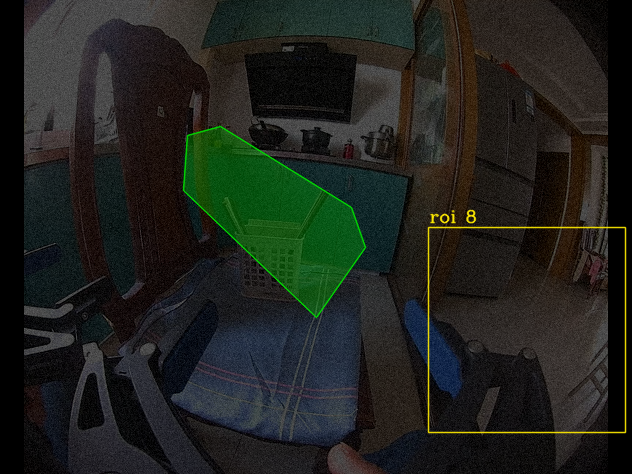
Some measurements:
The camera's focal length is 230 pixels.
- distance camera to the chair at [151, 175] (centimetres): 34
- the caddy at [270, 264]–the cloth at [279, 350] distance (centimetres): 19
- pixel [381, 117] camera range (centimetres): 174
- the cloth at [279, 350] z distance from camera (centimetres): 35
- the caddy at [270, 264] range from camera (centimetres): 48
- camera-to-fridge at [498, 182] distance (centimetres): 114
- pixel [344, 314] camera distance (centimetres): 46
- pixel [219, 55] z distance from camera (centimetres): 147
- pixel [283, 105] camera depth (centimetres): 172
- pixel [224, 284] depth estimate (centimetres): 52
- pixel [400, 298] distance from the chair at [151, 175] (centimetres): 134
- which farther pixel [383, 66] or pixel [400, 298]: pixel [383, 66]
